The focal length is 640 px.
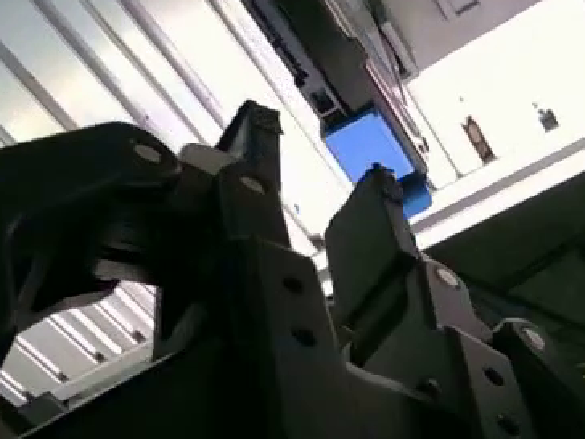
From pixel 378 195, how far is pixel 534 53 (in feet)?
0.822

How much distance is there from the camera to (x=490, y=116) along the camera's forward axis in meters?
0.373

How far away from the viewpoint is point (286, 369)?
0.242 feet

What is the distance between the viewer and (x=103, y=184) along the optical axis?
95 mm

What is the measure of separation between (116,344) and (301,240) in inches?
6.75

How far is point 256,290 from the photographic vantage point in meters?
0.083

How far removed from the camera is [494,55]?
1.161 ft

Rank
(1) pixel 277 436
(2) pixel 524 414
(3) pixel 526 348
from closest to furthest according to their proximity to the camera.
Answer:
(1) pixel 277 436
(2) pixel 524 414
(3) pixel 526 348

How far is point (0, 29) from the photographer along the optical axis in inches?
13.69

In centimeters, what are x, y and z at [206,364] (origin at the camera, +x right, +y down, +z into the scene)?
(-1.1, 1.8, 8.0)

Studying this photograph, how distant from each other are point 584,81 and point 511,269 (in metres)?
1.120

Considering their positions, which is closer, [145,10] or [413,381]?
[413,381]

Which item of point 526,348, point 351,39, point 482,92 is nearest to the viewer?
point 526,348

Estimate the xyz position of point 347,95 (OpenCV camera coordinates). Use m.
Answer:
(0.017, -0.039, 0.201)

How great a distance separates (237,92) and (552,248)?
118.8 centimetres

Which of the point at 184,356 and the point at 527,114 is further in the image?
the point at 527,114

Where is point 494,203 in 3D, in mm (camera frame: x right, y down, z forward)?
(127, -10, 405)

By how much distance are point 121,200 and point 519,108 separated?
1.053ft

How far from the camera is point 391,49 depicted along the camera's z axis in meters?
0.309

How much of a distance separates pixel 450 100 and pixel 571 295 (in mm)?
1227

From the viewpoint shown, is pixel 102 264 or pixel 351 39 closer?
pixel 102 264

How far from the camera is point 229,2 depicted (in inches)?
13.29

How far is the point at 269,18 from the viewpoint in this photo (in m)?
0.189
